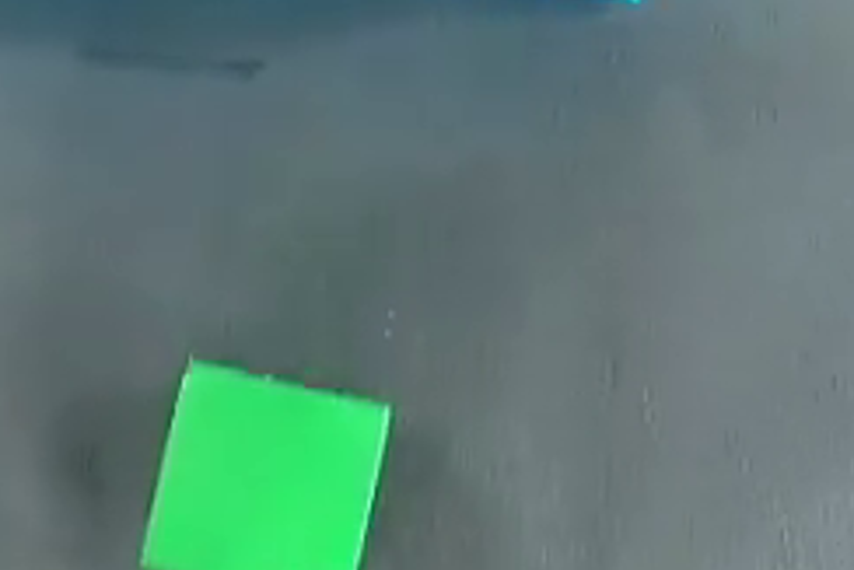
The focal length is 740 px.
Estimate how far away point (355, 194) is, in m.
0.133
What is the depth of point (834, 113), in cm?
13.7
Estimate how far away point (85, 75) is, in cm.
13.9
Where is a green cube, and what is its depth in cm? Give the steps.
Pixel: (271, 463)
Edges: (161, 466), (369, 513)
Size in the image = sqrt((369 - 161)^2 + (513 - 466)^2) = 213 px
Real size: about 2.9 cm
Distance = focal length * real size / size in the image = 740 * 2.9 / 213 = 10.1 cm
